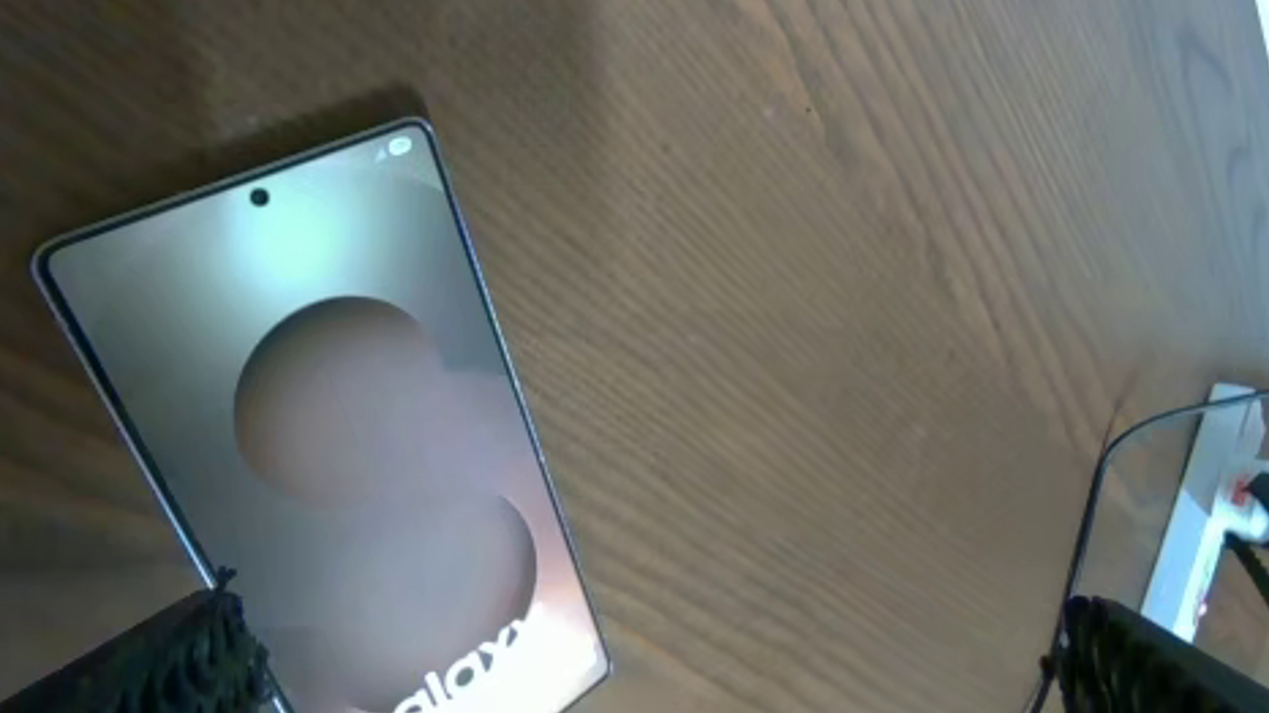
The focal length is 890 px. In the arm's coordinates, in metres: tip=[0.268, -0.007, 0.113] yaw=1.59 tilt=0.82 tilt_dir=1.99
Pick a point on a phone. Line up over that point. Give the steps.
Phone: pixel (276, 317)
Going straight down, the gripper lands at: (272, 431)
Error right in the image ≈ 0.002 m
Error up in the image ≈ 0.023 m
Image right, in the arm's axes = (cos(yaw), sin(yaw)) = (cos(1.59), sin(1.59)) = (-0.019, 1.000)
Image up, in the arm's axes = (-sin(yaw), cos(yaw)) = (-1.000, -0.019)
Move = error right × image right + error up × image up = 0.002 × (-0.019, 1.000) + 0.023 × (-1.000, -0.019) = (-0.023, 0.002) m
New position = tip + move = (0.268, -0.007) + (-0.023, 0.002) = (0.245, -0.005) m
Length of the move = √((-0.023)² + 0.002²) = 0.023 m
Lined up before moving (within 0.02 m)? 0.023 ≥ 0.02, so no
